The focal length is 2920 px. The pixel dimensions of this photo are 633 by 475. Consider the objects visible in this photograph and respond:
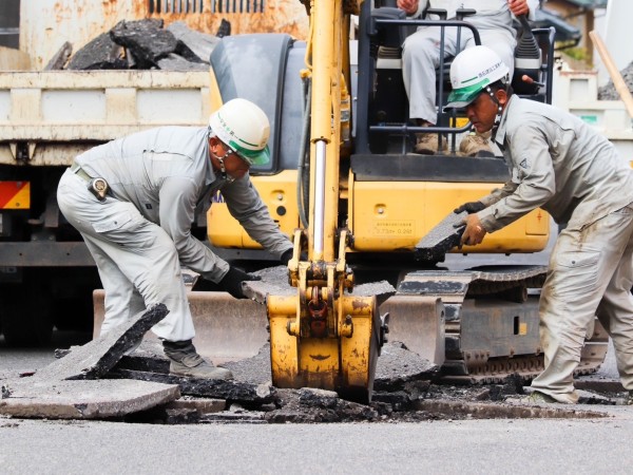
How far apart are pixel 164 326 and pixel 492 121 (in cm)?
208

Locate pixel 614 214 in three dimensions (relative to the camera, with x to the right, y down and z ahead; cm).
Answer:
(155, -12, 1516)

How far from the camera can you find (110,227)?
1485cm

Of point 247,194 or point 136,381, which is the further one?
point 247,194

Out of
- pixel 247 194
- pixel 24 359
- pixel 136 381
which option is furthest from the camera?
pixel 24 359

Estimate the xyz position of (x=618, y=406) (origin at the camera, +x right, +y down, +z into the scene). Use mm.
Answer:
(1542, 864, 14883)

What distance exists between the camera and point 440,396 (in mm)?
15656

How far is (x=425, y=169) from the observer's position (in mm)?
17062

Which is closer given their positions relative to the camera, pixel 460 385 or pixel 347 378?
pixel 347 378

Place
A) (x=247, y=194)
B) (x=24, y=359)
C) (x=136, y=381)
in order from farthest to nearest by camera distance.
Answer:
(x=24, y=359) > (x=247, y=194) > (x=136, y=381)

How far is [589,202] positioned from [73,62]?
23.3 ft

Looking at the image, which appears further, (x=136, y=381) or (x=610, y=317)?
(x=610, y=317)

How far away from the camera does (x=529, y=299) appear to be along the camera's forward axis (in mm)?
18703

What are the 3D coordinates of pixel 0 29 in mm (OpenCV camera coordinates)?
(-2500, -1649, 23078)

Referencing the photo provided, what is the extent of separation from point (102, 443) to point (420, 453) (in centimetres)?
119

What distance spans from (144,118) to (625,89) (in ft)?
39.2

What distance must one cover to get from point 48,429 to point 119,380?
1.70m

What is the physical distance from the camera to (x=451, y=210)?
17.0 metres

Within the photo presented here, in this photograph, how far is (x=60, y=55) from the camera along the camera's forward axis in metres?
22.2

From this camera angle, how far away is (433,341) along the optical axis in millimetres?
16422

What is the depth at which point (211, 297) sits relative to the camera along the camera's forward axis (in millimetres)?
17562

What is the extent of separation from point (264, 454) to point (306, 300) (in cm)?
265

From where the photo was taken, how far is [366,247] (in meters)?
17.1
